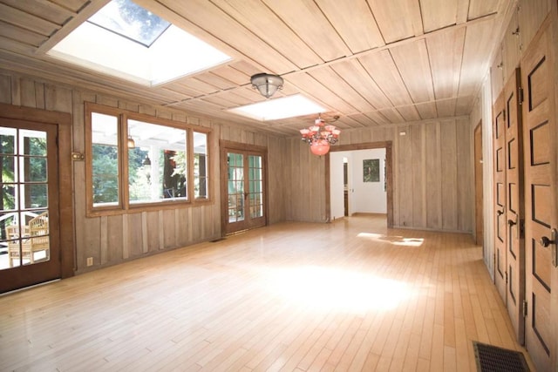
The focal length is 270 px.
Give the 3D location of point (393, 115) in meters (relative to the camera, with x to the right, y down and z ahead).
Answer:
(2.60, -1.60, 6.13)

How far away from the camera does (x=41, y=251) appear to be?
3.64 meters

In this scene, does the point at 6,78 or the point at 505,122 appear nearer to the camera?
the point at 505,122

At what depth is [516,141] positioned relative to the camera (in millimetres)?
2059

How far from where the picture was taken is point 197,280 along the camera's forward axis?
3602 mm

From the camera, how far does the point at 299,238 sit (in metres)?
6.13

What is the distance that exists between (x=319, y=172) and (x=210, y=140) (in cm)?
355

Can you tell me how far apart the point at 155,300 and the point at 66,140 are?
2.67 m

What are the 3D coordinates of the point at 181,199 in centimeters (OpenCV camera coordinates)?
(-204, 29, 568)

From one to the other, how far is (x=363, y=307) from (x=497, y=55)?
3048 millimetres

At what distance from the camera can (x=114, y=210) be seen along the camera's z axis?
4.40 metres

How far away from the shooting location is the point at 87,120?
4094mm

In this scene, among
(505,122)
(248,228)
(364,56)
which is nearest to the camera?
(505,122)

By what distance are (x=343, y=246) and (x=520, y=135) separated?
3666 millimetres

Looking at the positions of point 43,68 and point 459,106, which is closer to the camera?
point 43,68

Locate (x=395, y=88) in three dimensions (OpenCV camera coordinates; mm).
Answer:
(1867, -1566, 4336)

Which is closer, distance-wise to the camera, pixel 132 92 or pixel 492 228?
pixel 492 228

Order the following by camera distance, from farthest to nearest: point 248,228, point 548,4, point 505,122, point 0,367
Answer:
point 248,228 > point 505,122 > point 0,367 > point 548,4

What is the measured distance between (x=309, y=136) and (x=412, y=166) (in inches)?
127

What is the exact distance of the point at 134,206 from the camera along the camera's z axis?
185 inches

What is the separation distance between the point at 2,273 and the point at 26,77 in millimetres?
2484

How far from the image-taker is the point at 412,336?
7.27ft

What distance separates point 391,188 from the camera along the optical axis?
282 inches
